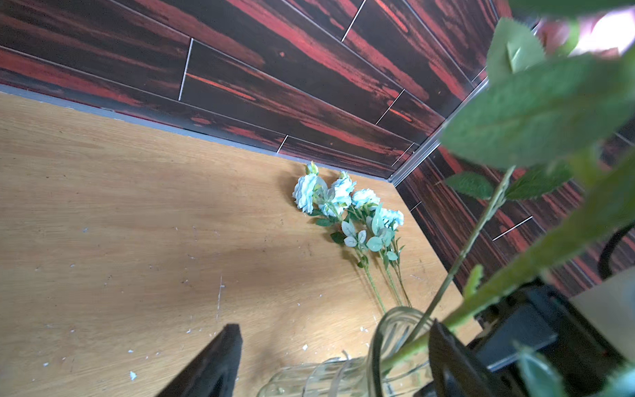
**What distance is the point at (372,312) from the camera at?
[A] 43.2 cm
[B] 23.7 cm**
A

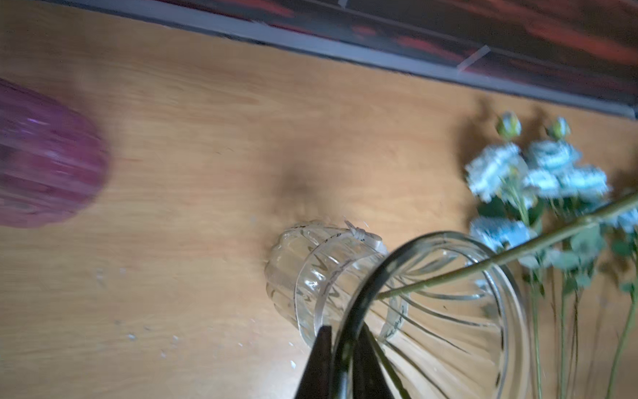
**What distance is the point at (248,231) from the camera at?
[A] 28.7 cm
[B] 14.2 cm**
A

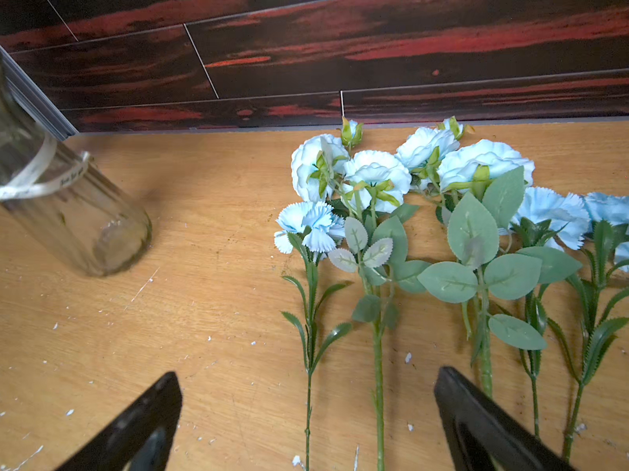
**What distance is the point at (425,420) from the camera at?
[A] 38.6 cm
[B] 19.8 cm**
B

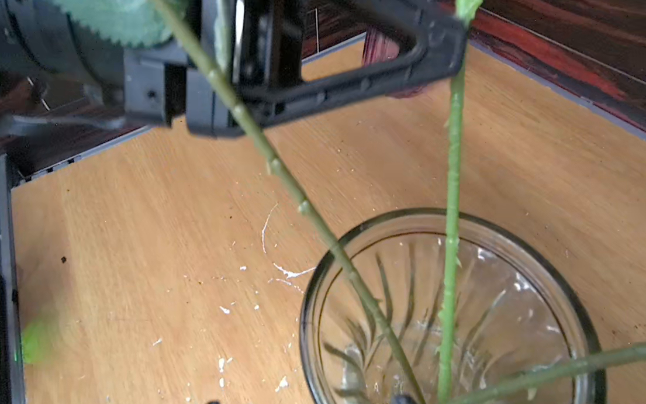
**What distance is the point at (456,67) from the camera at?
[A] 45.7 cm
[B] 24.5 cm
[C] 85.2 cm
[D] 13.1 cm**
D

